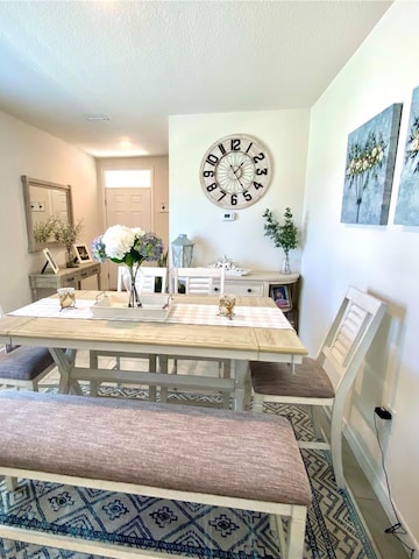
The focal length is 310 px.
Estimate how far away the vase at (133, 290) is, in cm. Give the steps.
Endpoints: (135, 265), (135, 307)
True span: about 24.8 cm
Span in pixels = 307 - 265 = 42 px
Distance = focal length * true span / span in pixels = 310 * 24.8 / 42 = 183.0 cm
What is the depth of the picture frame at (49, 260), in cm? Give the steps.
Endpoints: (45, 247), (45, 271)
True span: about 29.2 cm
Span in pixels = 271 - 247 = 24 px
Distance = focal length * true span / span in pixels = 310 * 29.2 / 24 = 377.2 cm
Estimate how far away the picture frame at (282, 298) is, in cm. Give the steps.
Endpoints: (284, 285), (284, 311)
True span: about 27.3 cm
Span in pixels = 311 - 285 = 26 px
Distance = focal length * true span / span in pixels = 310 * 27.3 / 26 = 325.5 cm
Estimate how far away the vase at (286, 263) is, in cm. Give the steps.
Endpoints: (285, 250), (287, 274)
True span: about 25.1 cm
Span in pixels = sqrt((287 - 285)^2 + (274 - 250)^2) = 24 px
Distance = focal length * true span / span in pixels = 310 * 25.1 / 24 = 324.2 cm
